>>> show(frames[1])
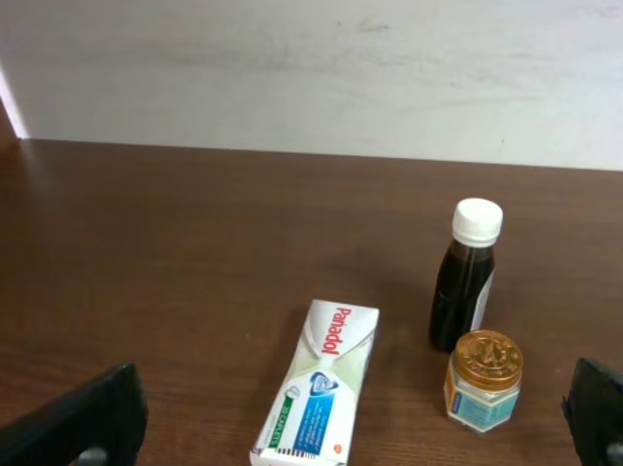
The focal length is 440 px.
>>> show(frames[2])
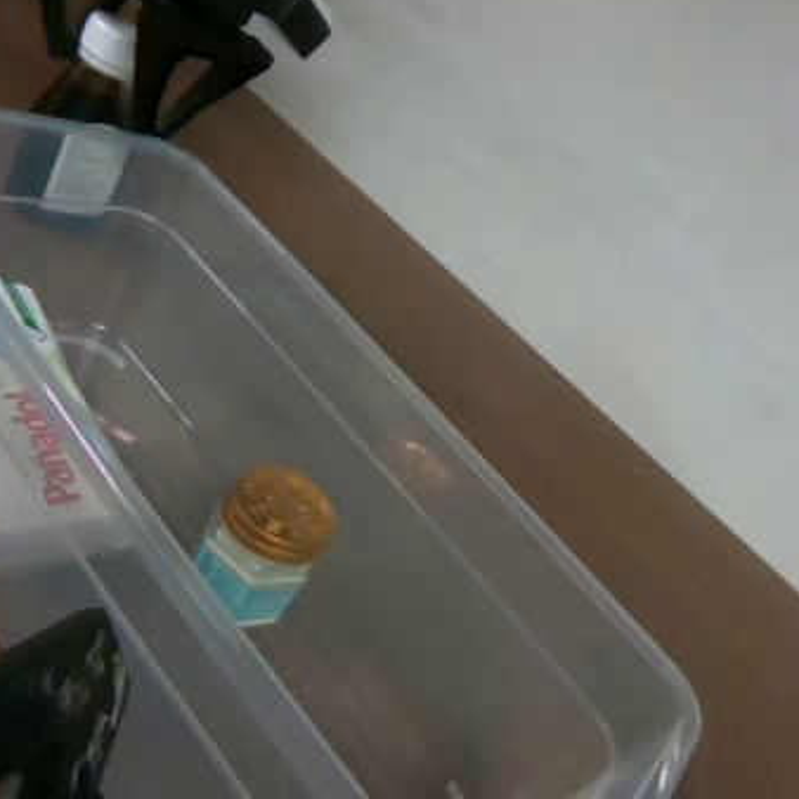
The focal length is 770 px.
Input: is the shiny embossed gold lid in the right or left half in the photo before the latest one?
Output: Right.
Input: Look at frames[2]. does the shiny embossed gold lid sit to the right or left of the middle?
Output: Left.
